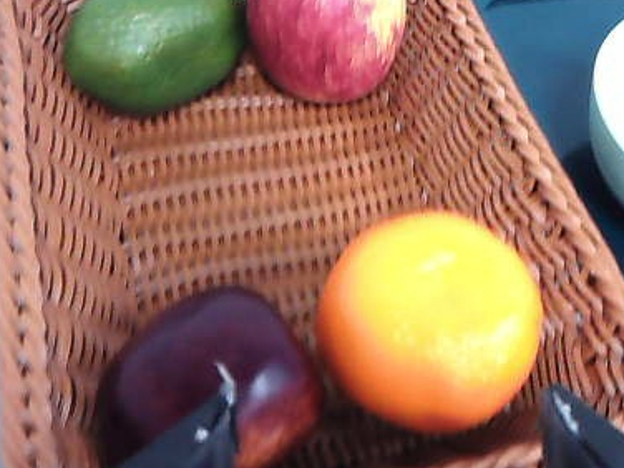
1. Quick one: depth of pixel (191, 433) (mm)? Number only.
111
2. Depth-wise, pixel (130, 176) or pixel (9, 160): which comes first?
pixel (9, 160)
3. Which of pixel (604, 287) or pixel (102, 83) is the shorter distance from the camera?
pixel (604, 287)
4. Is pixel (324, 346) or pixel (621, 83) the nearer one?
pixel (324, 346)
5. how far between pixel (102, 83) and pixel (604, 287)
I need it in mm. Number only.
213
